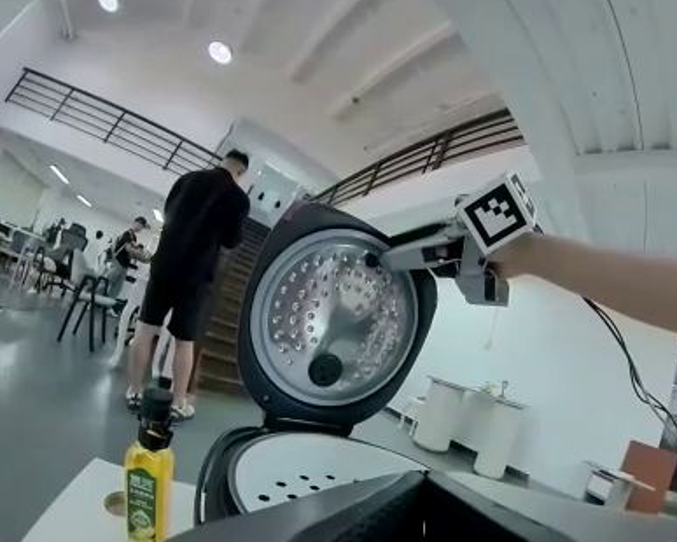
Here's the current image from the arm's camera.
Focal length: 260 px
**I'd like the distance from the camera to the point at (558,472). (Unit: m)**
1.32

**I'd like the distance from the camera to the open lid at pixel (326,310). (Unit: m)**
0.35

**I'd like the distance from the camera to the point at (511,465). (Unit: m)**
1.70

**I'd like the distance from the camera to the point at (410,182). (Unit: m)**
2.98

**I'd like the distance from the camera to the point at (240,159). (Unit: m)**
1.85

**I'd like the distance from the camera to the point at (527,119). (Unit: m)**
1.29

